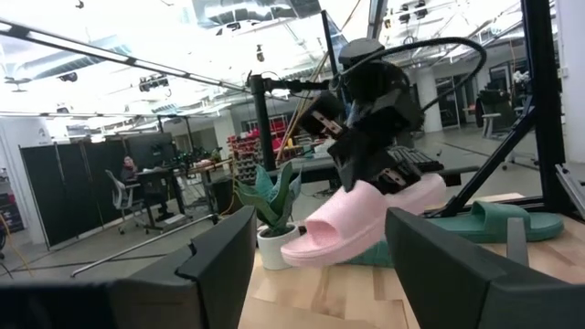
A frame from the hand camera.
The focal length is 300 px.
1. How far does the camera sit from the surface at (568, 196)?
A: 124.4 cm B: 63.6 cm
B
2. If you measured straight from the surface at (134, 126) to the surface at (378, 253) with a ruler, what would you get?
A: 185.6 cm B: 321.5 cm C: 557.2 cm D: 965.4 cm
C
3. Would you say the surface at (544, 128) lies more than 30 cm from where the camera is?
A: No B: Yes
B
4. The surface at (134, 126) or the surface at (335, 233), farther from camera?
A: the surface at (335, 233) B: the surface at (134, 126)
B
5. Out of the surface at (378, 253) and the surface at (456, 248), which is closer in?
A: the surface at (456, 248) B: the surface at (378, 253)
A
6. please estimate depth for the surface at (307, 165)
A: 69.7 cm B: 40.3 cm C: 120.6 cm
C
